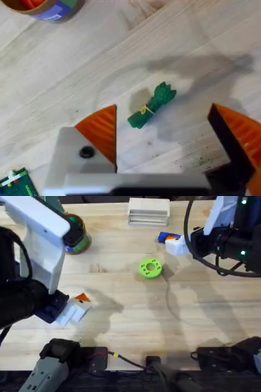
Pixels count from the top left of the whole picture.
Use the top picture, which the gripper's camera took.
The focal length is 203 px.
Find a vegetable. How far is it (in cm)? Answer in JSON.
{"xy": [152, 105], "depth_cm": 35.5}
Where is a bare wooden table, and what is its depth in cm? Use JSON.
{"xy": [21, 84], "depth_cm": 46.4}
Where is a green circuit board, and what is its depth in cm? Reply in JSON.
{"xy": [10, 186], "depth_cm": 50.3}
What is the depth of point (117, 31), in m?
0.381
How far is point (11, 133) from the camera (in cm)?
49.2
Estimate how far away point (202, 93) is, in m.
0.348
